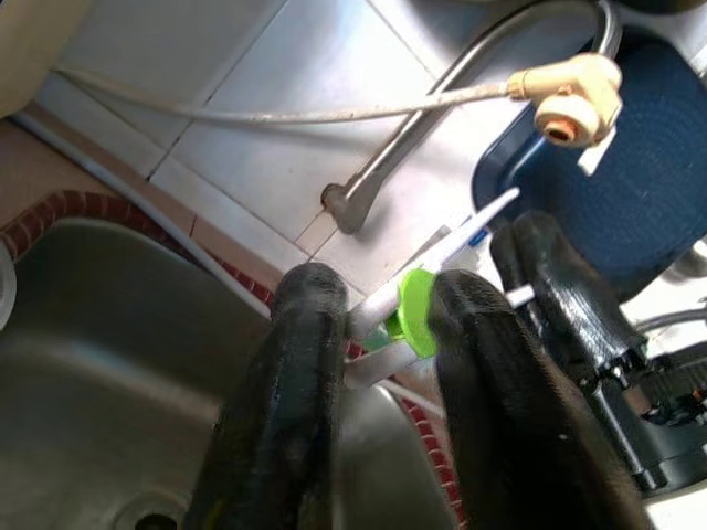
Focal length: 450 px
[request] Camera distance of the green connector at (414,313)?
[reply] Roughly 11.5 cm.
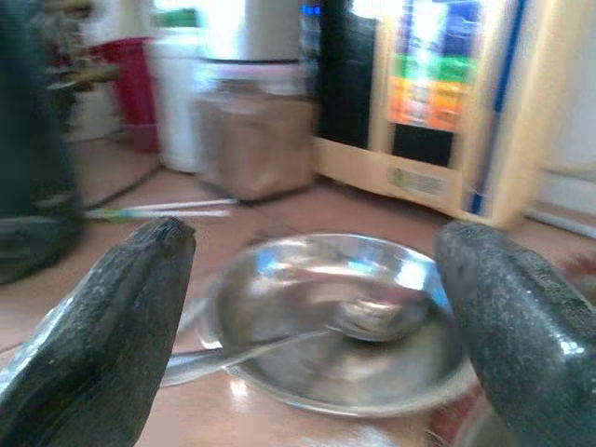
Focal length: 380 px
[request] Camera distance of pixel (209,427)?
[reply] Roughly 17.8 cm.
